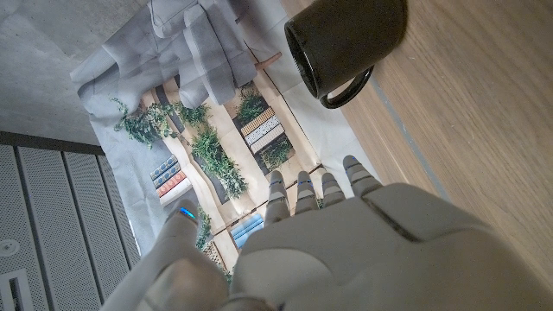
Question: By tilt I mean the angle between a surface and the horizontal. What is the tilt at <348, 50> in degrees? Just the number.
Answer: 86

